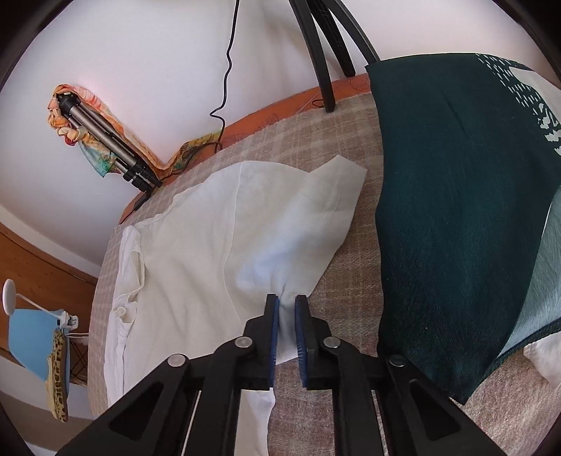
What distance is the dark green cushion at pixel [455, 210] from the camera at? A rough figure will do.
6 centimetres.
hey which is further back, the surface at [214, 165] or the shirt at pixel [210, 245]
The surface at [214, 165].
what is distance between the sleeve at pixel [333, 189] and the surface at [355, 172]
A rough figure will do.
2 centimetres.
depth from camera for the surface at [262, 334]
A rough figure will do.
8 centimetres.
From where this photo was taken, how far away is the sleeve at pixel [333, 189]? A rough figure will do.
13 centimetres.
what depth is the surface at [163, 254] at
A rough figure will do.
21 centimetres.
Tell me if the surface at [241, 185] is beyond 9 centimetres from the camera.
Yes.
